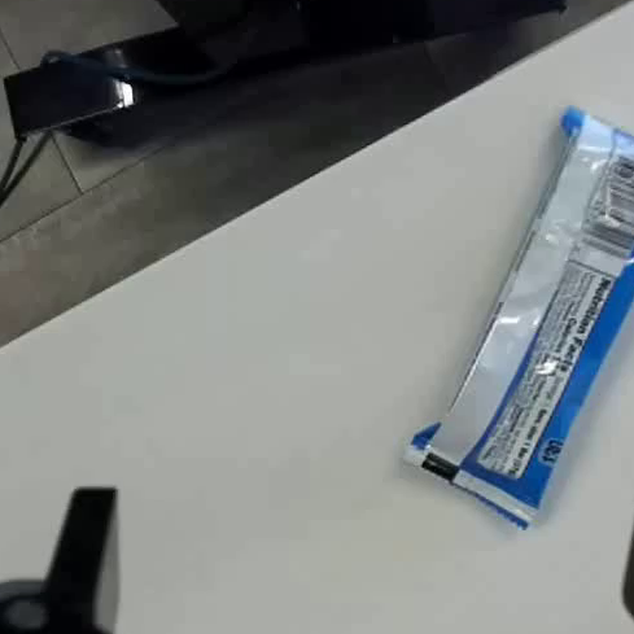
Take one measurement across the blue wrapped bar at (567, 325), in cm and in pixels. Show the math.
Actual size ≈ 4.6 cm
Edge pixels: (499, 292), (613, 348)
Size in pixels = √((613 - 499)² + (348 - 292)²) = 127 px
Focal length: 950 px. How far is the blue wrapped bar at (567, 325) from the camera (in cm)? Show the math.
Distance = focal length × actual size / size in pixels = 950 × 4.6 / 127 = 34.4 cm
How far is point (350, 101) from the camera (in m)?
1.312
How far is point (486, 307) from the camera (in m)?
0.367
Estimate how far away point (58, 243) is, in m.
1.464
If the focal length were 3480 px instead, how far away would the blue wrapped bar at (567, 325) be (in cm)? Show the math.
Distance = focal length × actual size / size in pixels = 3480 × 4.6 / 127 = 126.0 cm
